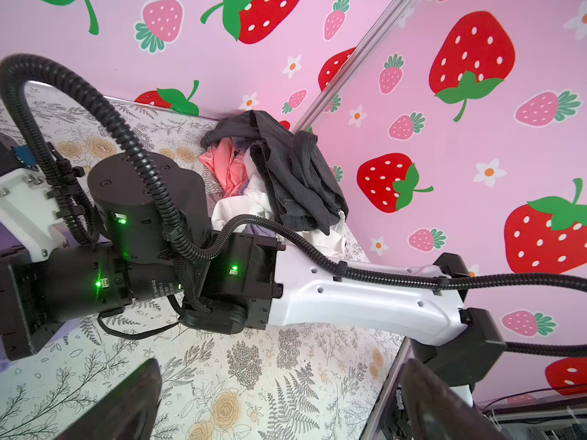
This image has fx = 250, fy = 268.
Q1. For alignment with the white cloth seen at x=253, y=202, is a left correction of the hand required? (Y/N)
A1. Y

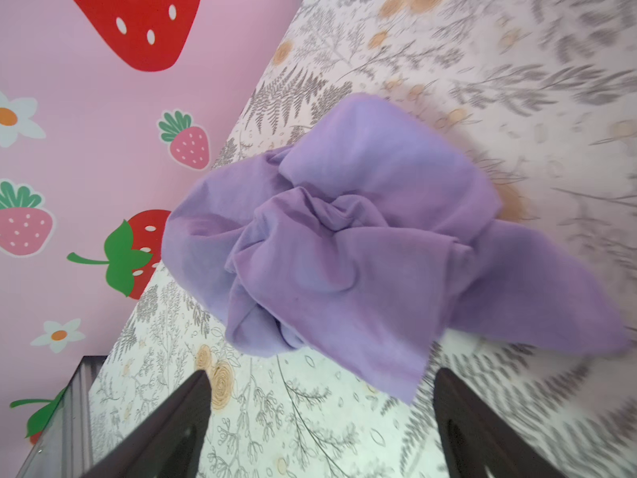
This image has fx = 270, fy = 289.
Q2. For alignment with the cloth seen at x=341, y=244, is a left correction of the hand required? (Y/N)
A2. N

